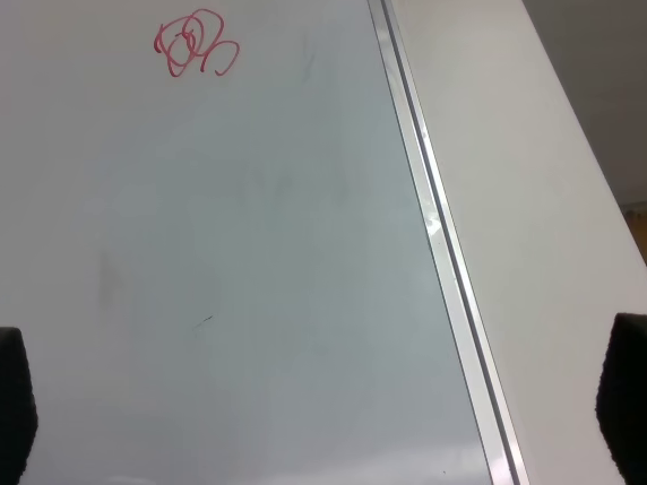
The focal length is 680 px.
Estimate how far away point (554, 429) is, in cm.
36.7
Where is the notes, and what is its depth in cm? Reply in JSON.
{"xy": [196, 43], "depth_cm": 57.4}
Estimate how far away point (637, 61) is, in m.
1.043
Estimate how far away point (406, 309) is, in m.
0.413
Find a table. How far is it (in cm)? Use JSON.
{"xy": [503, 169], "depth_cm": 47.8}
